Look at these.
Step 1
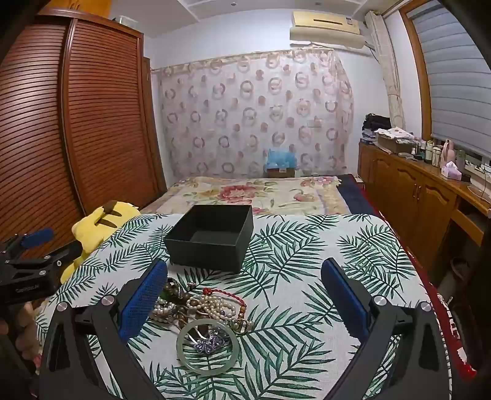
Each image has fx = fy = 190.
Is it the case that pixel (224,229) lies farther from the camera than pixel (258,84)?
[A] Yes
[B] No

[B]

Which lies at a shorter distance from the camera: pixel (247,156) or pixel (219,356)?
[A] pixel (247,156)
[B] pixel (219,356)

[B]

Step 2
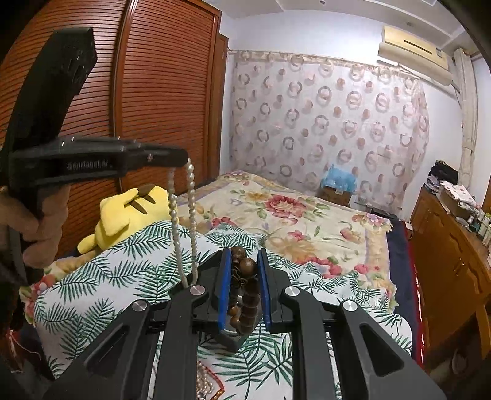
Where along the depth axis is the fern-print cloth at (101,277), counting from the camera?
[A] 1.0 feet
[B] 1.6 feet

[A]

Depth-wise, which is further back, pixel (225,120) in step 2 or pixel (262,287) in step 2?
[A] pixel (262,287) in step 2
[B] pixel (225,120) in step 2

[B]

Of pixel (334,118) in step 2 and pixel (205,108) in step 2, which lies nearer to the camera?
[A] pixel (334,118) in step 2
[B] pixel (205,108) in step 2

[B]

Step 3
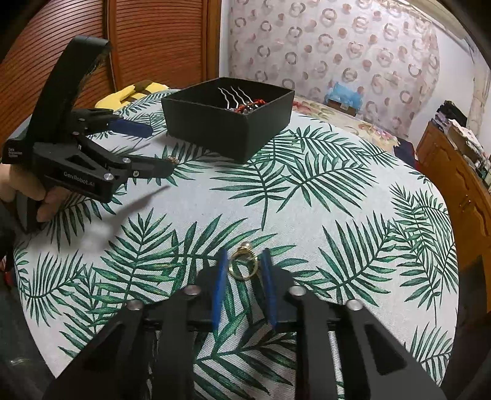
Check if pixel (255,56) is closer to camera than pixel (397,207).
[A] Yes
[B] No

[B]

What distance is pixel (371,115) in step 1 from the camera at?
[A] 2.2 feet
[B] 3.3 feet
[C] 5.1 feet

[C]

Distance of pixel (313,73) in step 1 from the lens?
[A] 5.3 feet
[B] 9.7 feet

[A]

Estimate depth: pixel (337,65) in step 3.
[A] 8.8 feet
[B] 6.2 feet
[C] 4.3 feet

[C]

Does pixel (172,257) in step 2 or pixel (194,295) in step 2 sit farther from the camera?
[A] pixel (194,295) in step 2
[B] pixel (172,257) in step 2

[B]

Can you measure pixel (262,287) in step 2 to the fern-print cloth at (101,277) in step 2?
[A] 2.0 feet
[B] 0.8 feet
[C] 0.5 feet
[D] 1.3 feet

[D]

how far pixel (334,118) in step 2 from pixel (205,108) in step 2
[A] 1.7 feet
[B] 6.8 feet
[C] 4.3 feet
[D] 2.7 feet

[C]

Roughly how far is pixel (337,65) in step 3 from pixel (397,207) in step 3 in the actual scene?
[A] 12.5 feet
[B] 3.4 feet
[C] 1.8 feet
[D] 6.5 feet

[D]

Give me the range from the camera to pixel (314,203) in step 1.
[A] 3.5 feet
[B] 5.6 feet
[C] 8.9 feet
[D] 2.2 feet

[A]

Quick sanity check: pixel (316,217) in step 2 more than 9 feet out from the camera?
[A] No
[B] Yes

[A]

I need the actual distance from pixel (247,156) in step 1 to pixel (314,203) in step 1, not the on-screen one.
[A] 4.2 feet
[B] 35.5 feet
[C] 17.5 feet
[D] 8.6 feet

[A]

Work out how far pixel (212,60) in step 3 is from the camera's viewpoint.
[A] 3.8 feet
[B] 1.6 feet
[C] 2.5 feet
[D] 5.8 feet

[A]

